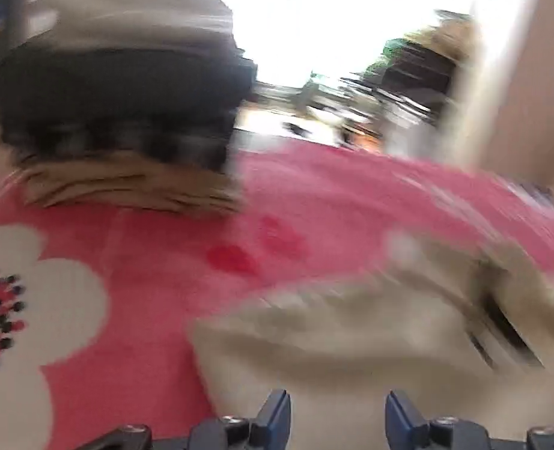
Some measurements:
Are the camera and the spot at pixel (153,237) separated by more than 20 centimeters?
yep

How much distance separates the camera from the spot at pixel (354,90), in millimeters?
~2175 millimeters

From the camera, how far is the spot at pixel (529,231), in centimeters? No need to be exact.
~56 centimeters

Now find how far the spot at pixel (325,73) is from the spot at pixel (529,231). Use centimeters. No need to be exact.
~190 centimeters

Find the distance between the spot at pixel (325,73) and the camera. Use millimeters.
~2279 millimeters

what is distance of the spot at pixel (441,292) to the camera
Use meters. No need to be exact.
~0.34 meters

